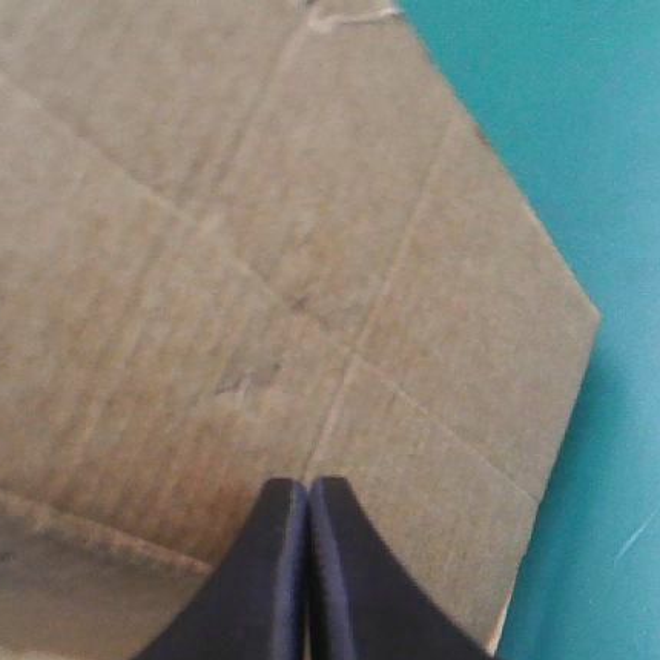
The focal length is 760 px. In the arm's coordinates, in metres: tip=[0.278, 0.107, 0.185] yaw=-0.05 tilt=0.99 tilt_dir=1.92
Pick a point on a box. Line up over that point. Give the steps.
Box: pixel (188, 307)
Going straight down, the gripper lands at: (508, 635)
Error right in the image ≈ -0.001 m
Error up in the image ≈ 0.025 m
Image right, in the arm's axes = (cos(yaw), sin(yaw)) = (cos(-0.05), sin(-0.05)) = (0.999, -0.050)
Image up, in the arm's axes = (-sin(yaw), cos(yaw)) = (0.050, 0.999)
Move = error right × image right + error up × image up = -0.001 × (0.999, -0.050) + 0.025 × (0.050, 0.999) = (0.000, 0.025) m
New position = tip + move = (0.278, 0.107) + (0.000, 0.025) = (0.278, 0.132) m
Distance to move = √(0.000² + 0.025²) = 0.025 m
Lined up before the move (within 0.02 m)? 0.025 ≥ 0.02, so no
